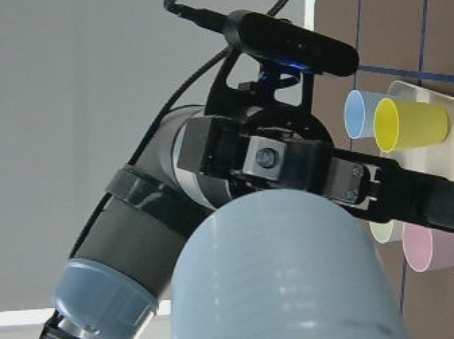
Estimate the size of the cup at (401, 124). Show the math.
True span: about 10.3 cm
Edges: (373, 124), (447, 124)
Apparent span = 447 - 373 = 74 px
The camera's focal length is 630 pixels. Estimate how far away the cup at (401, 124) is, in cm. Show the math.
Distance from the camera = focal length * true span / apparent span = 630 * 10.3 / 74 = 87.7 cm
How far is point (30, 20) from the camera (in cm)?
154.7
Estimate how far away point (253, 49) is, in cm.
32.4
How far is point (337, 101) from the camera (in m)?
1.255
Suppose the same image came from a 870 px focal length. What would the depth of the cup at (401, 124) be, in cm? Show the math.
Distance from the camera = focal length * true span / apparent span = 870 * 10.3 / 74 = 121.1 cm
